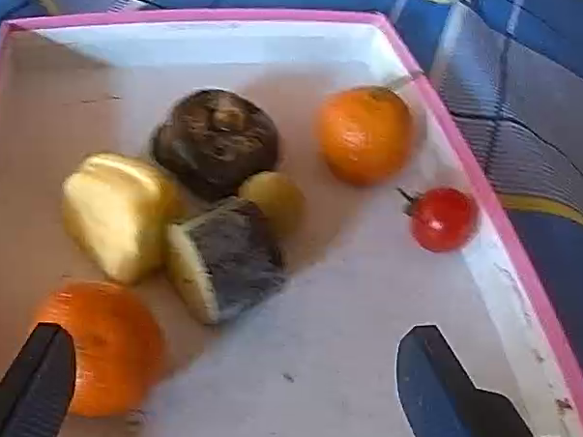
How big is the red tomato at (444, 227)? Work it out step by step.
Actual span ≈ 2.4 cm
Edge pixels: (439, 188), (448, 251)
Span in the image = √((448 − 439)² + (251 − 188)²) = 64 px
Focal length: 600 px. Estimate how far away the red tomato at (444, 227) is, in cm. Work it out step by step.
Distance from the camera = focal length × actual span ÷ span in the image = 600 × 2.4 ÷ 64 = 22.5 cm
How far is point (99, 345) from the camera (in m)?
0.152
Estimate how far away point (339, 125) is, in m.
0.232
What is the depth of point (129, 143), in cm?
25.0
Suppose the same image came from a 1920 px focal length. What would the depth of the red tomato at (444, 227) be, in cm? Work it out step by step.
Distance from the camera = focal length × actual span ÷ span in the image = 1920 × 2.4 ÷ 64 = 72.0 cm
